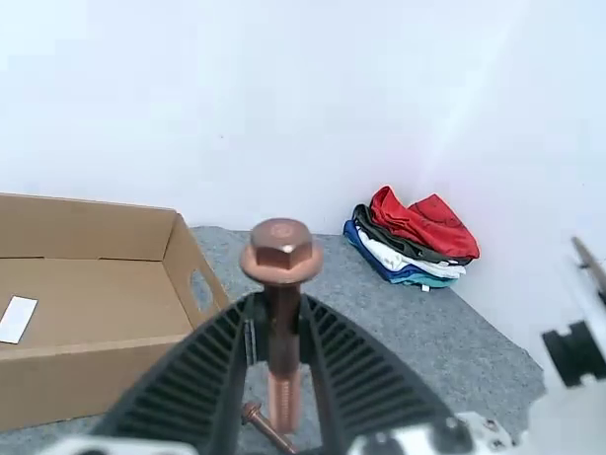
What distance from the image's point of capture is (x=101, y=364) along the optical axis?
311 millimetres

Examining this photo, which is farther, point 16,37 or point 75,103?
point 75,103

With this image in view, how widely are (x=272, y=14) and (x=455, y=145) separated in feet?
1.404

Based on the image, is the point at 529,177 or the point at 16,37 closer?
the point at 16,37

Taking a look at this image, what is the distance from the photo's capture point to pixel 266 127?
58.7cm

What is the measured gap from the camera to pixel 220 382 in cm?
9.4

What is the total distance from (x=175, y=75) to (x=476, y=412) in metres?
0.502

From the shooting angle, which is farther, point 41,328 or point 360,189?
point 360,189

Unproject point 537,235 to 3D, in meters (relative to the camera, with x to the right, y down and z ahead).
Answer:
(0.353, 0.012, 0.671)

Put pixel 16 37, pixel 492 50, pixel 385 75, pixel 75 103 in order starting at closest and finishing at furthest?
pixel 16 37, pixel 75 103, pixel 385 75, pixel 492 50

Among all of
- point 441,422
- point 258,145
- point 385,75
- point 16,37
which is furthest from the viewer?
point 385,75

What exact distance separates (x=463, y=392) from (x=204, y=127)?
1.445 feet

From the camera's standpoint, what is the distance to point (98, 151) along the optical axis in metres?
0.486

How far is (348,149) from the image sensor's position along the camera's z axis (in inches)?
27.28

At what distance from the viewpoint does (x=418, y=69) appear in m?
0.680

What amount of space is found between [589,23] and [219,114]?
1.737 ft

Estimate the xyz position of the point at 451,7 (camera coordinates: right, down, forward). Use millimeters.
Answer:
(216, -319, 649)

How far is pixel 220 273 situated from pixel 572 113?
541mm

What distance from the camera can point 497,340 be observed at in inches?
26.71

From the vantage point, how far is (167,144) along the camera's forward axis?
1.720 ft

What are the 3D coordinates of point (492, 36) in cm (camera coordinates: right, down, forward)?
(31.0, -31.2, 72.8)

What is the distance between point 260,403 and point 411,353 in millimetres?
250

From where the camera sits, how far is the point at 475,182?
0.761 meters
